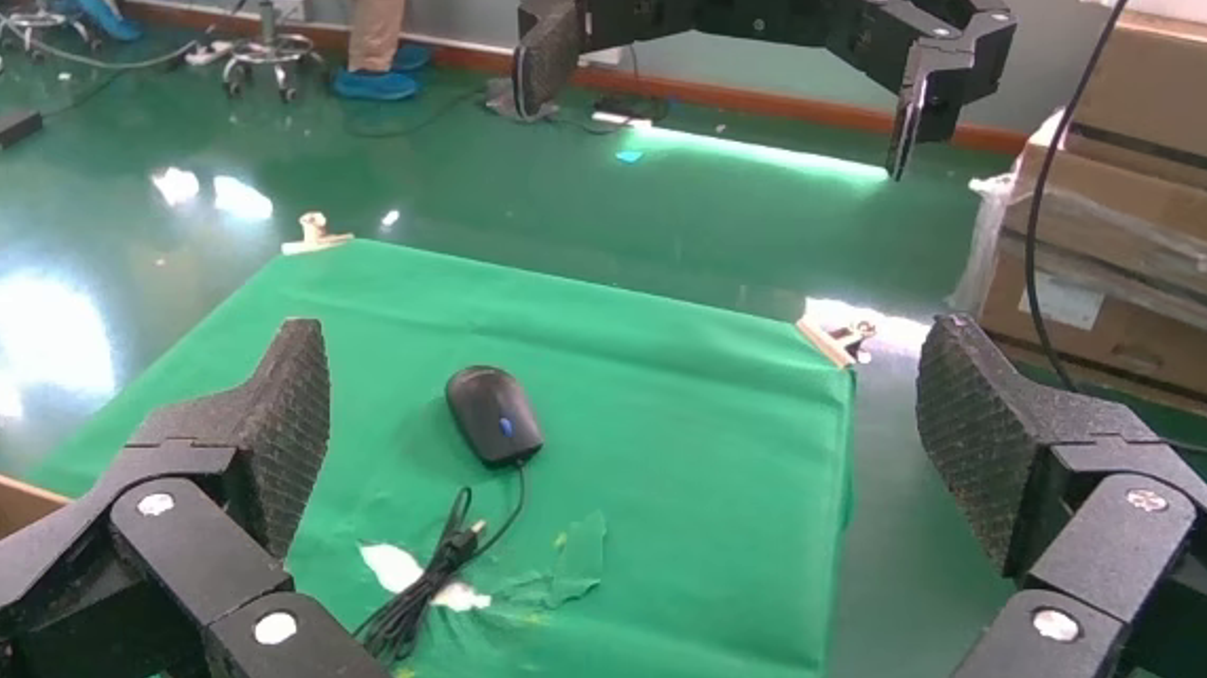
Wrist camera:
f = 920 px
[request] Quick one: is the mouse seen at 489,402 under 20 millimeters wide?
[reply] no
